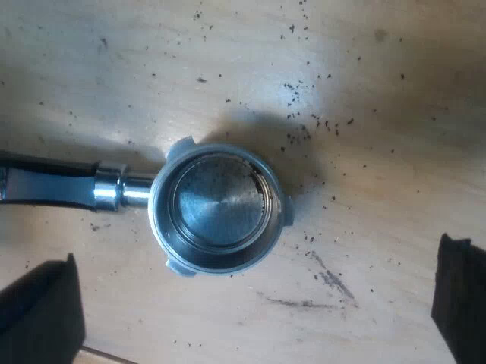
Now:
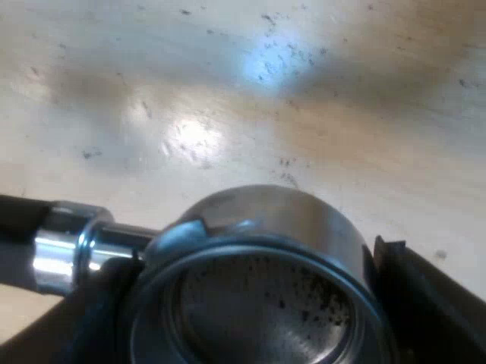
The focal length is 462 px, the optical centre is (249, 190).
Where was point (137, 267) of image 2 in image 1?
on the gripper
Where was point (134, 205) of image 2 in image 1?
[143, 282]
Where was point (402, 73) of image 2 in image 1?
[439, 146]
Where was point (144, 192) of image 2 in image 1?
[155, 268]
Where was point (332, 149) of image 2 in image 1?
[362, 225]
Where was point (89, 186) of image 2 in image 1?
[96, 261]
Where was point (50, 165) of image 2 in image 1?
[54, 239]
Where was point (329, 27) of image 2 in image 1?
[357, 98]
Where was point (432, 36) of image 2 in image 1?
[472, 107]
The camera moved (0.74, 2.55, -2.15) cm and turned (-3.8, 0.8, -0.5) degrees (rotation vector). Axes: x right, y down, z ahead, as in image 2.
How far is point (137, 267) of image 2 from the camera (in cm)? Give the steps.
Match in image 1: it moves with the camera, so can't triangulate
Estimated depth: about 10.1 cm
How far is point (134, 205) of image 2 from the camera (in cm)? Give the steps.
Match in image 1: (143, 282)
Lens distortion: small
Corrected for the turn = (143, 282) rotated by (3.8, -0.8, 0.5) degrees = (137, 250)
Shift in y = 250 - 205 = 45 px
Pixels from centre = 250 - 190 = 60 px
Depth = (focal length * move down - pixels from centre * move ahead) / shift = (462 * 2.55 - 60 * (-2.15)) / 45 = (1178.1 - (-129)) / 45 = 1307.1 / 45 = 29.0 cm
